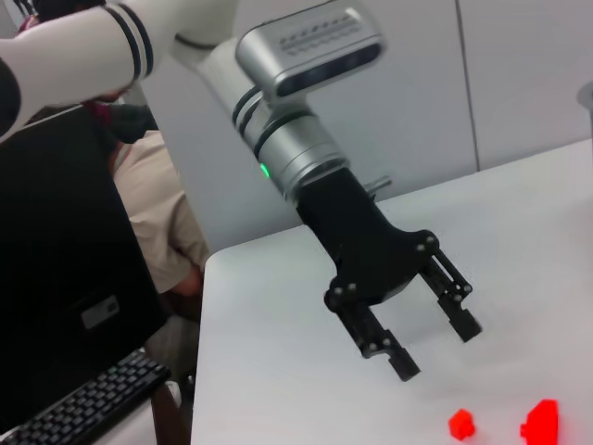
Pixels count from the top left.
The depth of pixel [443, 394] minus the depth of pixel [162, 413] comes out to -38.6 centimetres.
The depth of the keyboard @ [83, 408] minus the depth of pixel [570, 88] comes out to 12.2 centimetres.
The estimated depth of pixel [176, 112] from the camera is 68.0 centimetres.
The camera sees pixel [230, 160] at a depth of 71.5 centimetres.
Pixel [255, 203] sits 74.7 centimetres from the camera.
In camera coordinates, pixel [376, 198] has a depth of 74.7 centimetres.
